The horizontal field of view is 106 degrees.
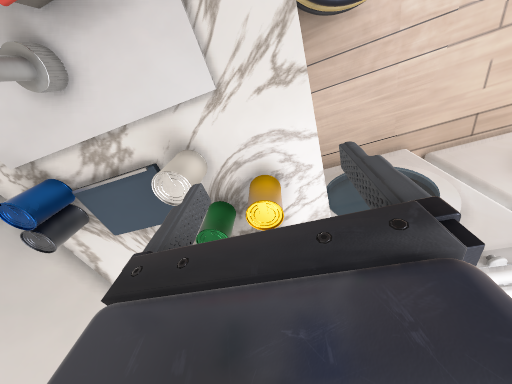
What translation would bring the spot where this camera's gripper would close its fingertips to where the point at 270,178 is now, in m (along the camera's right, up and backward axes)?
(0.017, 0.011, -0.196)

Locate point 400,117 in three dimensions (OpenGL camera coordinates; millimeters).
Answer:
(833, 430, -1106)

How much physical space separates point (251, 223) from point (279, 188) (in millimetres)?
82

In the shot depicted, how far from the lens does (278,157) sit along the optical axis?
0.340 m

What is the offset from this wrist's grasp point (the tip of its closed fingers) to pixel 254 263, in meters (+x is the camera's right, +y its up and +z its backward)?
(-0.010, -0.036, 0.095)

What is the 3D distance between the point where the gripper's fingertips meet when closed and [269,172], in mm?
204

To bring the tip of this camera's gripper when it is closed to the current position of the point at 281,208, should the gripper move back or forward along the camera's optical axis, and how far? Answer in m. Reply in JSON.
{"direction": "forward", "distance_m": 0.140}

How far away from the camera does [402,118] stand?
1108mm

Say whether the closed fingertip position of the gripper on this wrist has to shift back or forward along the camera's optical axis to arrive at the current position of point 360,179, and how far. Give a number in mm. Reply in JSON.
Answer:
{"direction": "back", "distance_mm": 46}

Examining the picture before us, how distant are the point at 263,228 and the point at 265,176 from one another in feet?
0.314

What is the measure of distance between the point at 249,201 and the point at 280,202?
50 mm

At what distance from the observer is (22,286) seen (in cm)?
41.7

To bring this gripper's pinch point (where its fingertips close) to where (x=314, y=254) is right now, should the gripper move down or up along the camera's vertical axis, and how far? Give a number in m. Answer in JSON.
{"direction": "down", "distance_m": 0.031}

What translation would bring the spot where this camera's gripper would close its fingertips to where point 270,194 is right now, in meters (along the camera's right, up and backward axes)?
(0.013, -0.017, -0.152)

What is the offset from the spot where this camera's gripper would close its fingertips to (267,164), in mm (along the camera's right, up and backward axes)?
(11, 37, -193)

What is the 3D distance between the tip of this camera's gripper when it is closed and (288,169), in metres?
0.205

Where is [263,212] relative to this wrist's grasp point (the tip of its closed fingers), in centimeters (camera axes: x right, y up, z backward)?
(0.2, -4.6, -14.8)

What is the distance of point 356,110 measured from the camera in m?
1.097

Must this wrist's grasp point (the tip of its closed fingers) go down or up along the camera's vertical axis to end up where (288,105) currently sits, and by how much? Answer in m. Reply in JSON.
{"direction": "up", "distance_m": 0.119}

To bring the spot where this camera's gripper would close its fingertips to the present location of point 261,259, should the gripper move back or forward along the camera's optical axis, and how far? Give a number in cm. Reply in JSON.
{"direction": "back", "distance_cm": 9.5}
